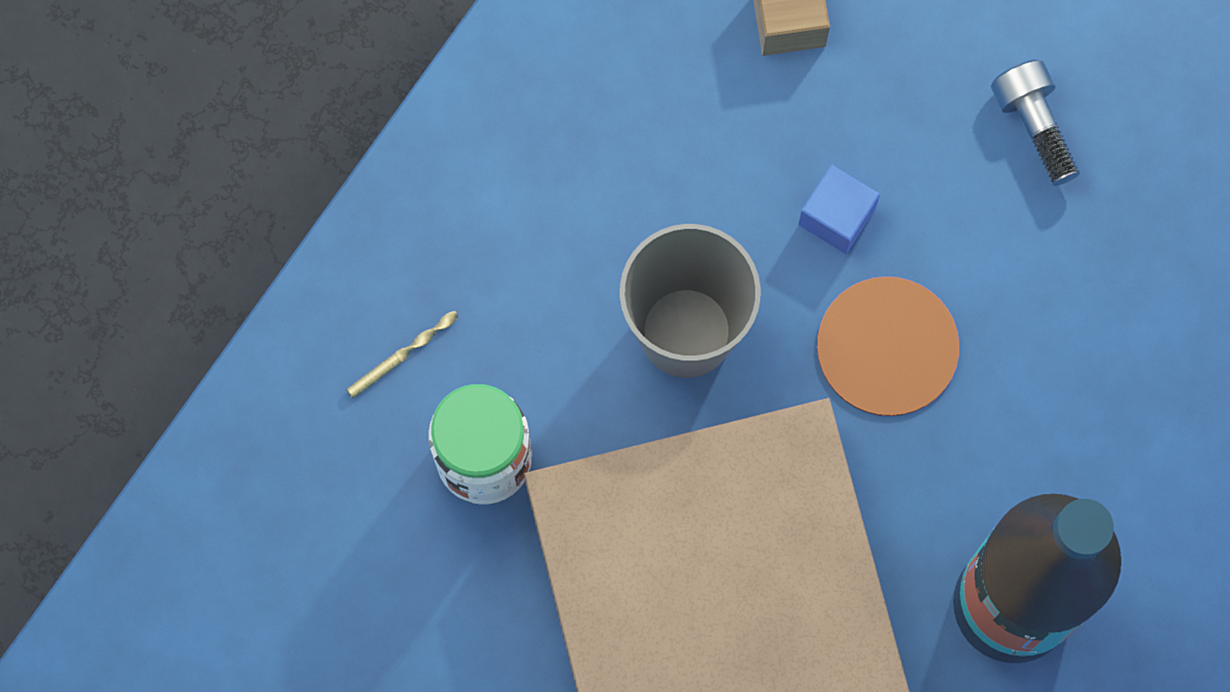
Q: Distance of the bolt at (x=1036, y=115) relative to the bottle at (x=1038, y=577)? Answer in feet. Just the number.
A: 1.3
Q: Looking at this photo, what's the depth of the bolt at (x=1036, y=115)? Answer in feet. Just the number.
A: 6.3
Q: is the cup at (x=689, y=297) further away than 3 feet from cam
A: yes
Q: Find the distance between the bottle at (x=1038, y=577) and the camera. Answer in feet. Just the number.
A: 5.4
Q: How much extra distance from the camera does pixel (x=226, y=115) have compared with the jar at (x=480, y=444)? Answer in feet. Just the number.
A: 3.6
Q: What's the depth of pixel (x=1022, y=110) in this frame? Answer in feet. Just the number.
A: 6.3
